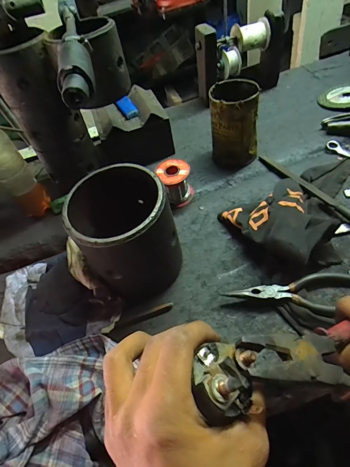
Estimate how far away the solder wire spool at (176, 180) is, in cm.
46.1
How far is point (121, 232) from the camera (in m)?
0.306
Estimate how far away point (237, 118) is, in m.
0.440
